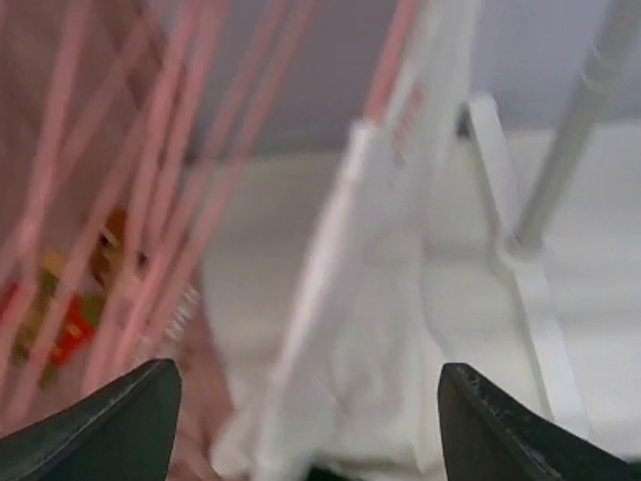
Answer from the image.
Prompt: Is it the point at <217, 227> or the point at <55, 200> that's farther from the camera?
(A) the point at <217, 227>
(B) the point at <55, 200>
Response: A

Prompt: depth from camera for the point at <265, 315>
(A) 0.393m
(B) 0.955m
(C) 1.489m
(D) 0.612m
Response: D

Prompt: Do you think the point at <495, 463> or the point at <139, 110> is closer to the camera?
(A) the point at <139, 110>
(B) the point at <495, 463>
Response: B

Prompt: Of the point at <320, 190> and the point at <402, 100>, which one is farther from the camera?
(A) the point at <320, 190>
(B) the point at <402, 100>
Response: A

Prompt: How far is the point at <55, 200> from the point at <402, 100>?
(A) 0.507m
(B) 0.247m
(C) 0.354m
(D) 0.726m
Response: B

